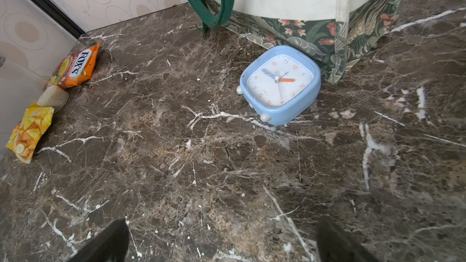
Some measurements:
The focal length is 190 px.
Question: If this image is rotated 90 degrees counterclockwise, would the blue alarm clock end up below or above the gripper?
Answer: above

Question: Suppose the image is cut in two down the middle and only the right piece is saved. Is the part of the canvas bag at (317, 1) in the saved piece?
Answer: yes

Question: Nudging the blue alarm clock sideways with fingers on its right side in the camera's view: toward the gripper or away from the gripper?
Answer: toward the gripper

